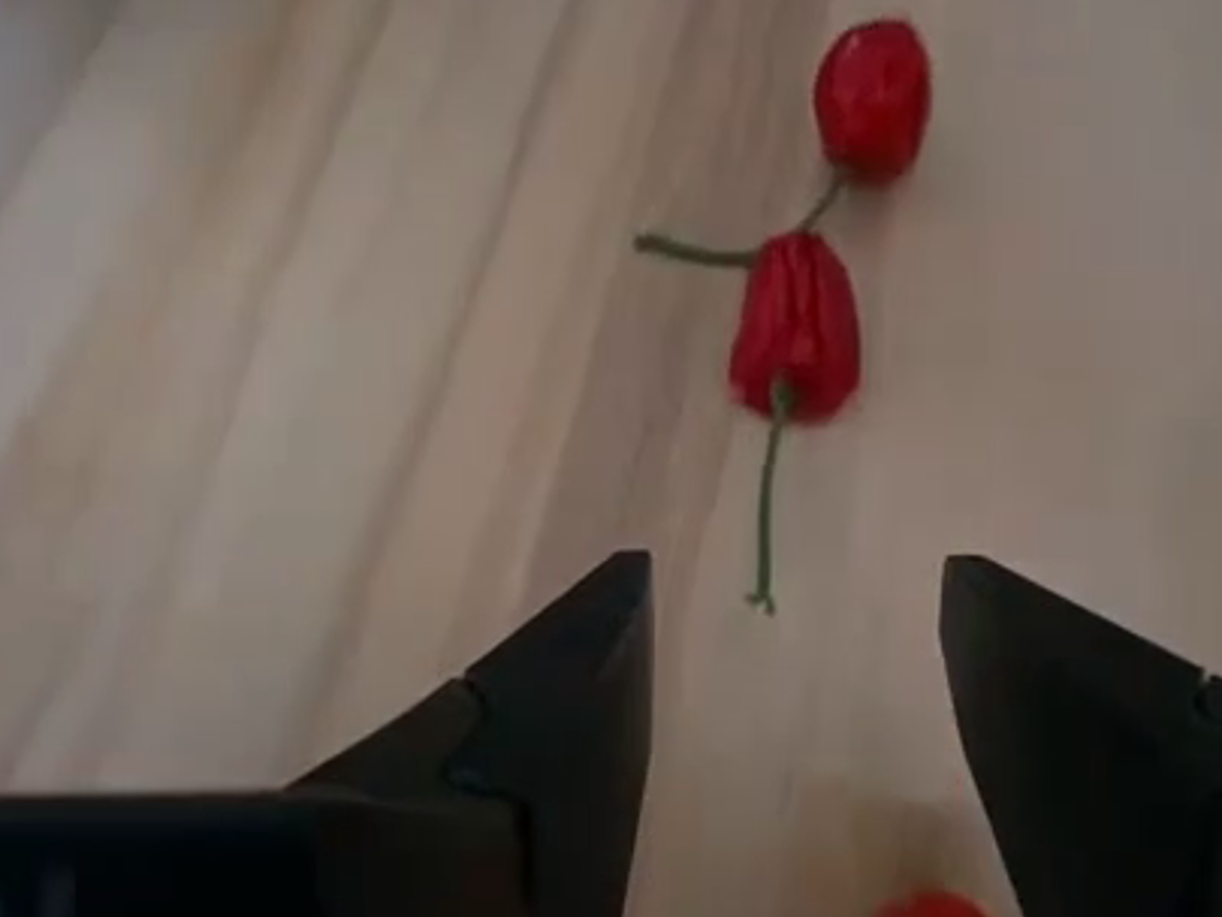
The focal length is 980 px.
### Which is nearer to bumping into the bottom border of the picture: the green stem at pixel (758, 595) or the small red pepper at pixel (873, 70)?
the green stem

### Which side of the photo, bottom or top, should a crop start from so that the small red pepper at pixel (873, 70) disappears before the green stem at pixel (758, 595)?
top

